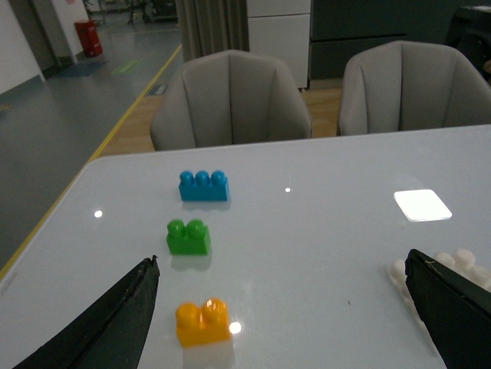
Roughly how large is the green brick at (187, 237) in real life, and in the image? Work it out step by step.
Physical size ~ 6.7 cm
Endpoints: (166, 237), (209, 237)
Size in the image = 209 - 166 = 43 px
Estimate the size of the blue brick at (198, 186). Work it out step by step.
Physical size ~ 9.7 cm
Endpoints: (179, 186), (228, 186)
Size in the image = 228 - 179 = 49 px
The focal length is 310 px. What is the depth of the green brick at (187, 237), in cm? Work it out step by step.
Depth = focal length * physical size / size in the image = 310 * 6.7 / 43 = 48.3 cm
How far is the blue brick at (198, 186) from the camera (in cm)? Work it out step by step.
Depth = focal length * physical size / size in the image = 310 * 9.7 / 49 = 61.4 cm
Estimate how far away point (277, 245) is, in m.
0.512
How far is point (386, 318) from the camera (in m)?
0.393
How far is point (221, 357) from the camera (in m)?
0.366
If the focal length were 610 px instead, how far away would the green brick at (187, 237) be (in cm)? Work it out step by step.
Depth = focal length * physical size / size in the image = 610 * 6.7 / 43 = 95.0 cm
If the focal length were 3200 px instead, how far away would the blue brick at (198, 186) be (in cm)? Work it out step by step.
Depth = focal length * physical size / size in the image = 3200 * 9.7 / 49 = 633.5 cm
